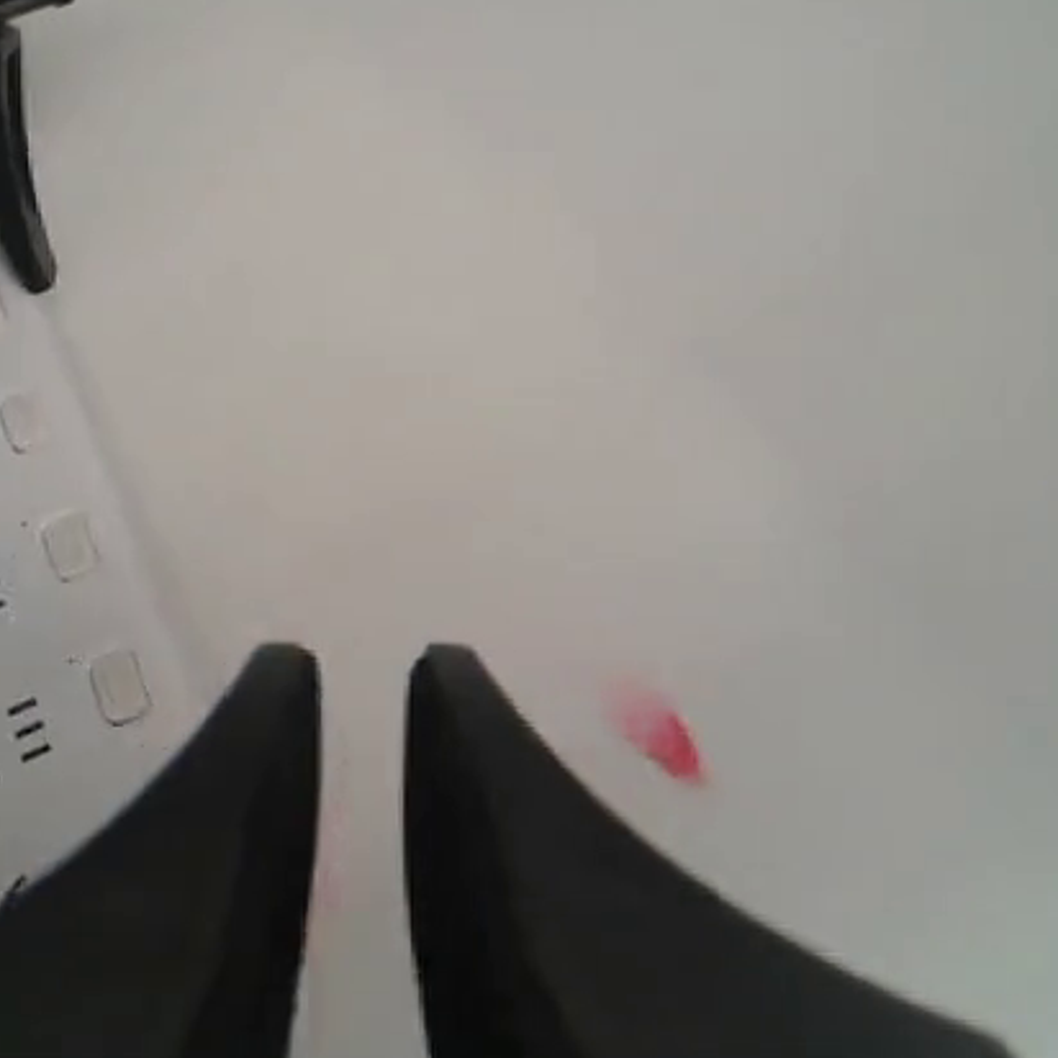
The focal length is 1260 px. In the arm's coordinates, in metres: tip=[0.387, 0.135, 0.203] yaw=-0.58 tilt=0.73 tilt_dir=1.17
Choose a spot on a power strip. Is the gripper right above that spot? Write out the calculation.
Power strip: at (37, 666)
Where the gripper would land: (465, 882)
Offset right in the picture ≈ -0.108 m
Offset up in the picture ≈ 0.052 m
Picture right, in the arm's axes = (cos(yaw), sin(yaw)) = (cos(-0.58), sin(-0.58)) = (0.836, -0.548)
Picture up, in the arm's axes = (-sin(yaw), cos(yaw)) = (0.548, 0.836)
Move = offset right × picture right + offset up × picture up = -0.108 × (0.836, -0.548) + 0.052 × (0.548, 0.836) = (-0.062, 0.103) m
Target = tip + move = (0.387, 0.135) + (-0.062, 0.103) = (0.325, 0.238) m
Distance to move = √((-0.062)² + 0.103²) = 0.120 m
Lined up (within 0.02 m)? 0.120 ≥ 0.02, so no
